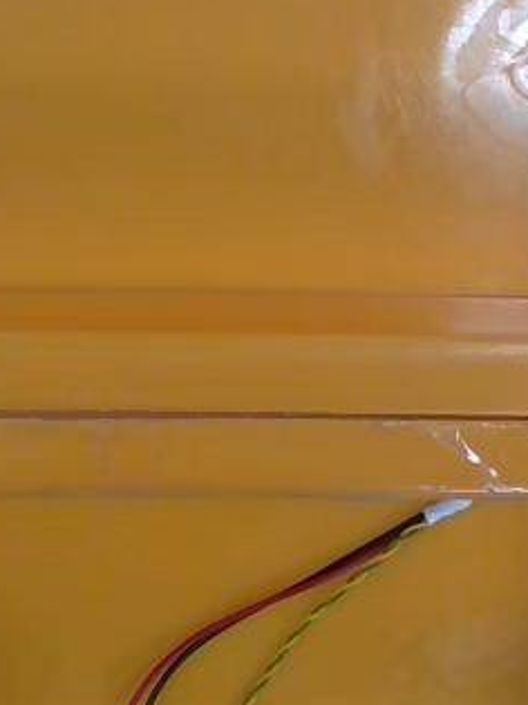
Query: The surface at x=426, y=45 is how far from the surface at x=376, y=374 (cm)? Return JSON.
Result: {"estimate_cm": 9.9}
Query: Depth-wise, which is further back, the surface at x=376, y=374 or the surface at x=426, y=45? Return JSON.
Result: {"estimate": "surface at x=426, y=45"}
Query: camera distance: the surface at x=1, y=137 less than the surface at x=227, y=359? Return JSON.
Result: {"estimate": false}
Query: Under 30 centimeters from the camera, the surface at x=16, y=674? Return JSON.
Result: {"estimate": true}
